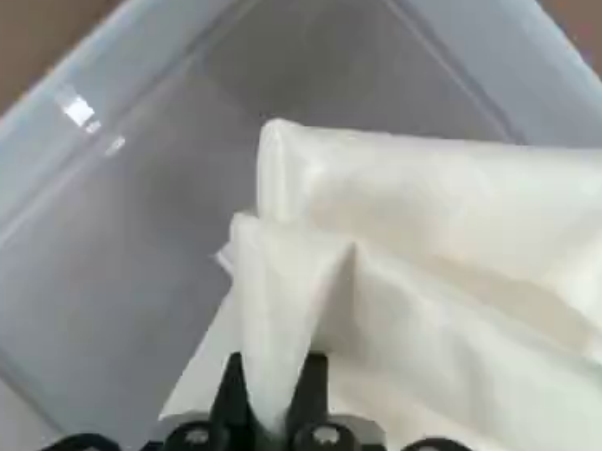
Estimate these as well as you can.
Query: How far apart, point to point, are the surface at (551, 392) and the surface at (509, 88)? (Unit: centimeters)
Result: I'd say 18 centimeters.
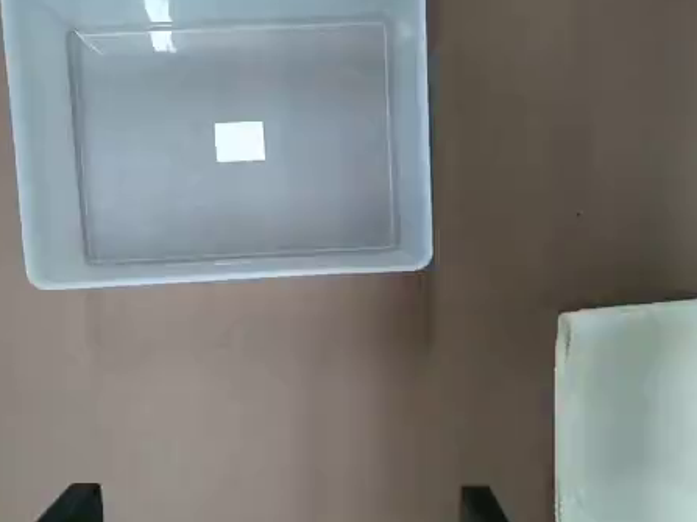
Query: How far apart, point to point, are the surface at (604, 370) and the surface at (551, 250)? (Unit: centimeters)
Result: I'd say 13 centimeters.
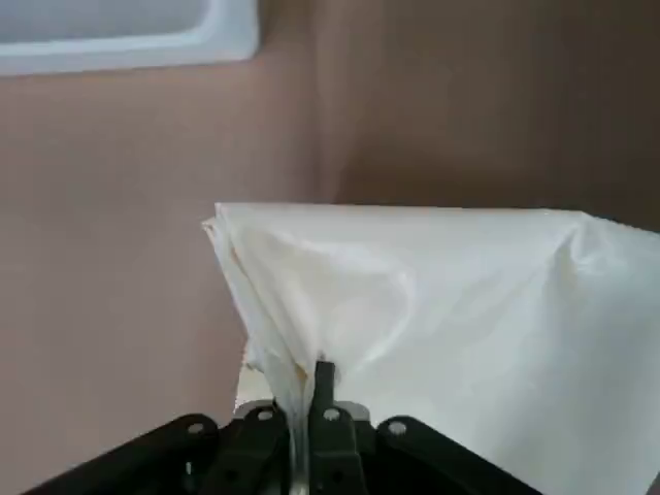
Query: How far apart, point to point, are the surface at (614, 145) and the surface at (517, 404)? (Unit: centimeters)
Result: I'd say 16 centimeters.
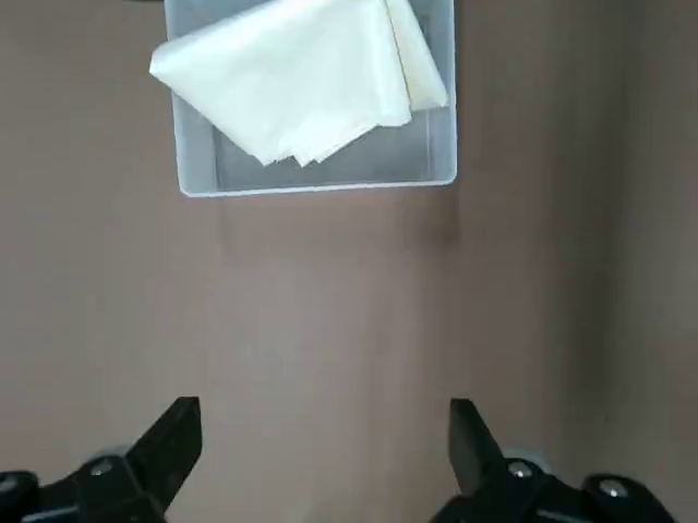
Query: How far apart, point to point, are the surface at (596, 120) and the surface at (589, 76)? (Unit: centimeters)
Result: I'd say 6 centimeters.
